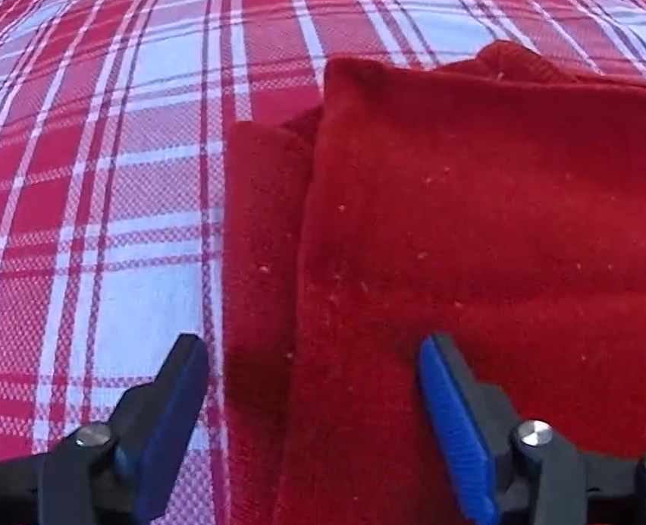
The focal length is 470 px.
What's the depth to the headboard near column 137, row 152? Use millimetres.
Headboard not visible.
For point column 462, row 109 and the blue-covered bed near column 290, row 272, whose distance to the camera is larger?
Not in frame.
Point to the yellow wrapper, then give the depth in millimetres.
Not in frame.
